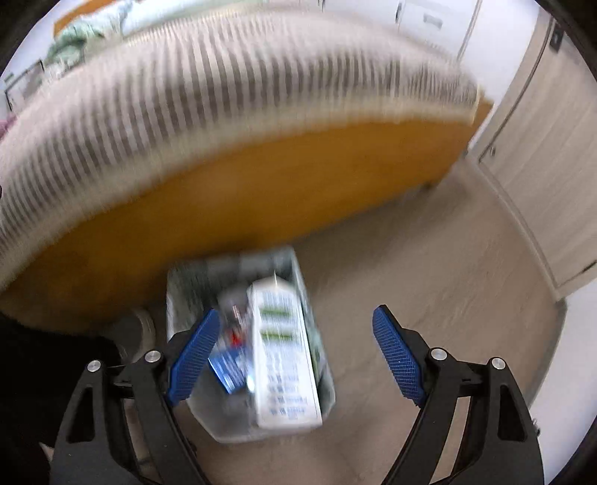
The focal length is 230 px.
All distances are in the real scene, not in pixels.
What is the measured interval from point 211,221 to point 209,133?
15.9 centimetres

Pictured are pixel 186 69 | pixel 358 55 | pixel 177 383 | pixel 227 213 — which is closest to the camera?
pixel 177 383

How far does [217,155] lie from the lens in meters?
0.225

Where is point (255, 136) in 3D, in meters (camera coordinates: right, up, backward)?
(-0.047, 0.121, -0.228)

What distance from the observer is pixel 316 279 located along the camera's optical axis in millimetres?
543

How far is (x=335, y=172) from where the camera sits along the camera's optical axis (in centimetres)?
37.1

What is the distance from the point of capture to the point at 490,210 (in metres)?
0.736

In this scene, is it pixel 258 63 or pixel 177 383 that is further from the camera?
pixel 258 63

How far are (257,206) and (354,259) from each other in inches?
12.50

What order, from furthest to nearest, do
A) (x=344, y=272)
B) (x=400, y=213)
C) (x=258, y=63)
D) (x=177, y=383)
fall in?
(x=400, y=213), (x=344, y=272), (x=258, y=63), (x=177, y=383)

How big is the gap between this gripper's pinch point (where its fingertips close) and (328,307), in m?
0.403

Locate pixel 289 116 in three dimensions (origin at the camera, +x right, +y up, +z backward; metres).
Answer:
(-0.010, 0.143, -0.223)

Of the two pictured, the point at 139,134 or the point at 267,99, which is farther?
the point at 267,99

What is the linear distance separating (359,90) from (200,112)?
184 mm

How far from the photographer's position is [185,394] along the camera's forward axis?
68 millimetres

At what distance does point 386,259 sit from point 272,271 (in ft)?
1.180

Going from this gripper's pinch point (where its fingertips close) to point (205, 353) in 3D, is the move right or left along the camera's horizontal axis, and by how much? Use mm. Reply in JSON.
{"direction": "left", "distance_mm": 46}

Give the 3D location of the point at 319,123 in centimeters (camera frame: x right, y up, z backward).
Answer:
(2.6, 15.0, -25.1)

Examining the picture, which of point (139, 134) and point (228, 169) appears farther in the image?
point (228, 169)

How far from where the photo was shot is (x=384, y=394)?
42.0 centimetres

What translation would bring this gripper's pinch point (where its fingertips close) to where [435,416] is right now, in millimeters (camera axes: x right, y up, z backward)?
(38, -12, 86)

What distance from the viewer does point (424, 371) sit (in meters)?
0.066

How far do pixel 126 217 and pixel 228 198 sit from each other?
0.468ft

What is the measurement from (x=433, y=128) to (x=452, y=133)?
0.112 metres

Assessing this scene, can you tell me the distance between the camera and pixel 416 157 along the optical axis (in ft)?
1.521

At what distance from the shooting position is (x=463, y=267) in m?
0.589

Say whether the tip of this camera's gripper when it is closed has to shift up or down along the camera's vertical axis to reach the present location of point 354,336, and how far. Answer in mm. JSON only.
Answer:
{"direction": "down", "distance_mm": 166}
